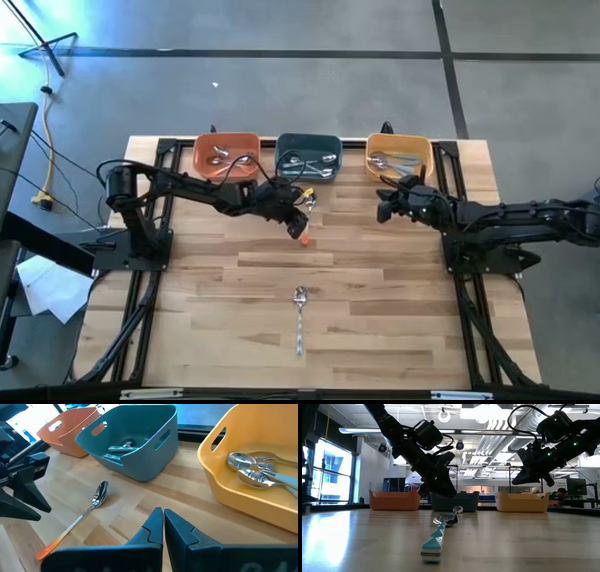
Q1. Need the closer of the yellow bowl near (223, 474) and the spot at (205, 450) to the camera. Reply in plain English.
A1. Should be the spot at (205, 450).

Q2. The spot at (258, 540) or the spot at (244, 464): which one is nearer the camera? Reply in plain English.
A2. That's the spot at (258, 540).

Q3. The spot at (244, 464) from the yellow bowl near (223, 474), distance? Reply in plain English.
A3. Straight line: 1.2 inches.

Q4. distance camera the spot at (140, 426)
Reply in plain English.
A4. That's 14.4 inches.

Q5. Say which is nearer to the lens: the spot at (68, 508) or the spot at (221, 497). Reply in plain English.
A5. the spot at (221, 497)

